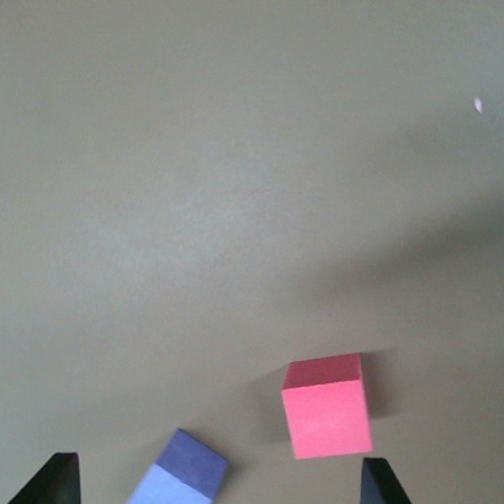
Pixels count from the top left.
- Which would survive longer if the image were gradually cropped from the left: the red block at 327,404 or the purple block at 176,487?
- the red block
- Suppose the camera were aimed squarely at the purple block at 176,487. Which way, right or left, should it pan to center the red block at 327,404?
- right
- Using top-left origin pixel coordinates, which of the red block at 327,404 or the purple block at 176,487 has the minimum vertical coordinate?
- the red block
